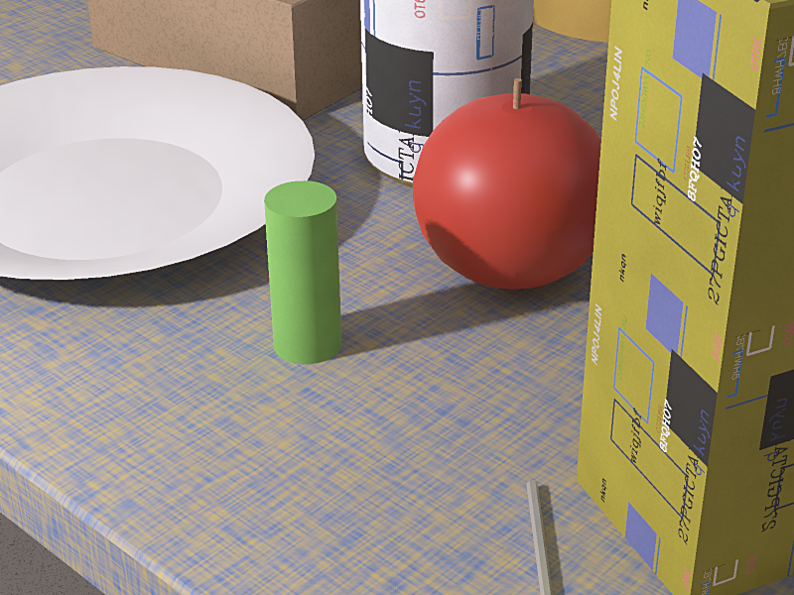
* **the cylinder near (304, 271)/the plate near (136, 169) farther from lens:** The plate
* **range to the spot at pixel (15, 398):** 49.2 cm
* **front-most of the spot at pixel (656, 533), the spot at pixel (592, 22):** The spot at pixel (656, 533)
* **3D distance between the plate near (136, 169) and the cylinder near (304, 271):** 15.0 cm
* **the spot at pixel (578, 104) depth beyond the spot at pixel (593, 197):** 15.1 cm
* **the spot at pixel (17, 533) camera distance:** 135.1 cm
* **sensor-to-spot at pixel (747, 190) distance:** 33.8 cm
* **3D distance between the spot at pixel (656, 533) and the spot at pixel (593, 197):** 13.6 cm
